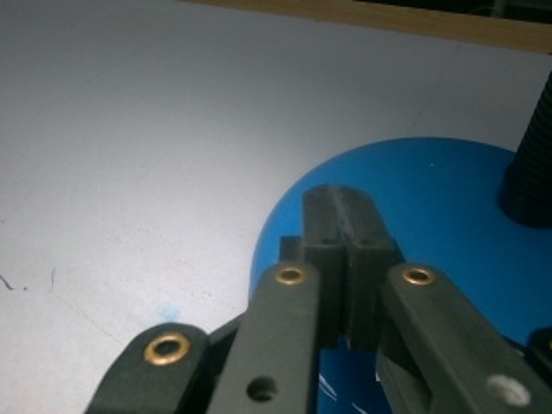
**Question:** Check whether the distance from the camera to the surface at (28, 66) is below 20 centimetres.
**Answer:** nope

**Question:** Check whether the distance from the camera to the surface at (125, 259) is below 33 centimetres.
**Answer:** yep

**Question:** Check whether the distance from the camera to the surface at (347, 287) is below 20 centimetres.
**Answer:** yep

